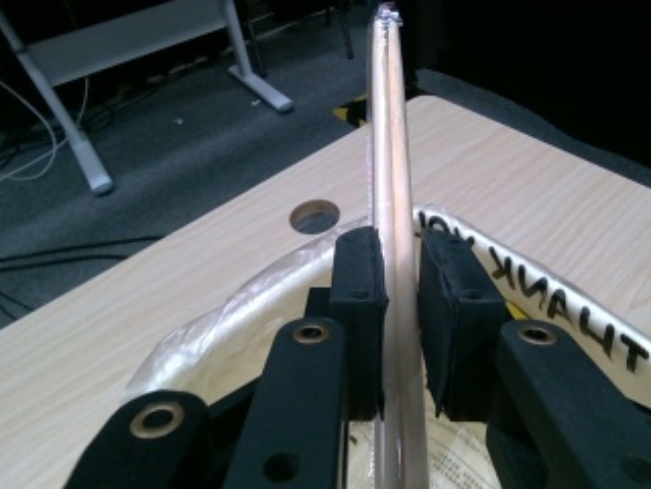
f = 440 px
Question: From the camera's point of view, which is nearer: the long wrapped stick near (391, 184) or the point at (497, 267)?
Answer: long wrapped stick near (391, 184)

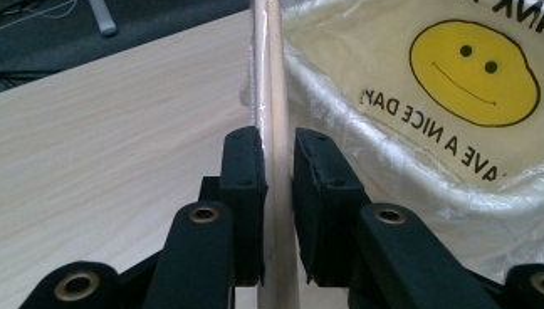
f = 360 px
Question: From the camera's point of view, which is nearer: the wrapped stick near (269, 66) or the smiley bag near (469, 73)?
Answer: wrapped stick

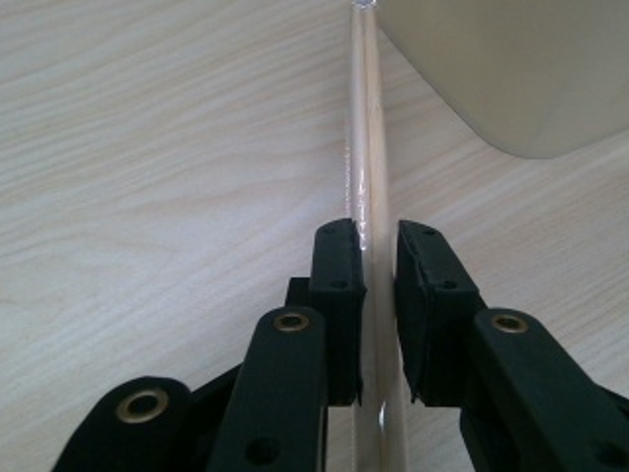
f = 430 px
Question: From the camera's point of view, which is nearer: the stick near (366, 128) or the point at (474, 366)?
Answer: point at (474, 366)

